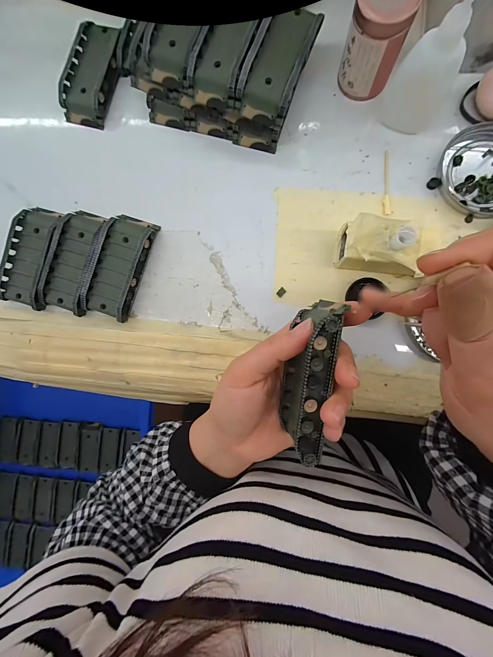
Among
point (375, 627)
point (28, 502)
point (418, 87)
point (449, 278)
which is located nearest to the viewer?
point (449, 278)

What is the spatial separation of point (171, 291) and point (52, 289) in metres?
0.115

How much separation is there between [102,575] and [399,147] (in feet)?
1.361

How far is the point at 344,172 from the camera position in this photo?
0.840 feet

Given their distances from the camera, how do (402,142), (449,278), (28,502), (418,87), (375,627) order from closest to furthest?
(449,278)
(375,627)
(418,87)
(402,142)
(28,502)

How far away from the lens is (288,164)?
26.2 centimetres

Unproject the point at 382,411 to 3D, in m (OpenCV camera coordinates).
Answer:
(0.118, 0.072, 0.241)

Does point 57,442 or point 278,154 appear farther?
point 57,442

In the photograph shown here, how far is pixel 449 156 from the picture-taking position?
0.248 metres

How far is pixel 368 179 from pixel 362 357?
16.3 cm

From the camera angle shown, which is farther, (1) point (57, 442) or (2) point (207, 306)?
(1) point (57, 442)

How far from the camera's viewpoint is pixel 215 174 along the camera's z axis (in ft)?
0.878

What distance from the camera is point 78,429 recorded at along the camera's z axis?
1.851 feet

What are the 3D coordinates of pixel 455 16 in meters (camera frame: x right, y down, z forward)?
(0.132, -0.197, 0.175)

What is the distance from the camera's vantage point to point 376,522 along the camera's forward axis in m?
0.190

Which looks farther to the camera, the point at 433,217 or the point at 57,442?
the point at 57,442

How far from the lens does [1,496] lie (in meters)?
0.566

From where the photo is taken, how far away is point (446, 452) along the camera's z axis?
0.619 feet

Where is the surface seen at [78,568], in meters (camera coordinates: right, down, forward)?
(-0.117, 0.167, 0.193)

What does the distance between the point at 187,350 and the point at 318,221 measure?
168 millimetres

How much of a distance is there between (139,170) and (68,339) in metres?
0.185

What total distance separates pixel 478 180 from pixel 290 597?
1.112 ft

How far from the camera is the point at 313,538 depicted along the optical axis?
0.580ft
